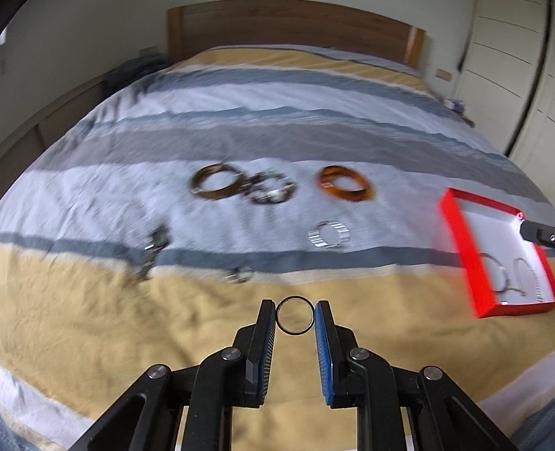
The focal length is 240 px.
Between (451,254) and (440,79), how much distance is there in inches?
83.09

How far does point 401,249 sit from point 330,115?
1.354 feet

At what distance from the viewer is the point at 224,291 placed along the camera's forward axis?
0.216 m

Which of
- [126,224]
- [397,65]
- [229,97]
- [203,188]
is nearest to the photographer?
[126,224]

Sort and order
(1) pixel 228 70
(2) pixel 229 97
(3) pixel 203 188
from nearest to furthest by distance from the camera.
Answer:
(3) pixel 203 188 → (2) pixel 229 97 → (1) pixel 228 70

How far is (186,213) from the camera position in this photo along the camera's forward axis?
0.935ft

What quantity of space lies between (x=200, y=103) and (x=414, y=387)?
0.722 meters

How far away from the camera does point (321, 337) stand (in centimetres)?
8.6

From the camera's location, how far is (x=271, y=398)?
0.151 m

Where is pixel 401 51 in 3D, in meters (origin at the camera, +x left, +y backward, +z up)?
(-0.882, -1.293, 1.338)

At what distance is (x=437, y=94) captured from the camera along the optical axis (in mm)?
1555

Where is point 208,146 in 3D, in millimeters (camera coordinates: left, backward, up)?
(125, -411, 143)

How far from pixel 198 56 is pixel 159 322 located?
145.9 cm

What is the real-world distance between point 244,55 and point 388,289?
1.366m

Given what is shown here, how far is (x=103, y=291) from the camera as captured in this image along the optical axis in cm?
19.6

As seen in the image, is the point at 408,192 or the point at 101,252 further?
the point at 408,192

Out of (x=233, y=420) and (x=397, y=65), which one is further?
(x=397, y=65)

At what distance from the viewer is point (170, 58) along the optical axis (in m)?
1.344

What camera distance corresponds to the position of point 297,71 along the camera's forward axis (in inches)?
38.76

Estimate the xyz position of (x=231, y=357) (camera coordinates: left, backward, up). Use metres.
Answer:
(0.016, -0.071, -0.043)

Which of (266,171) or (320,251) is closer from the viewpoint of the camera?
(320,251)

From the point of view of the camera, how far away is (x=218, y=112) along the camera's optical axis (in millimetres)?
542

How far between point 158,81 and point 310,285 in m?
1.187
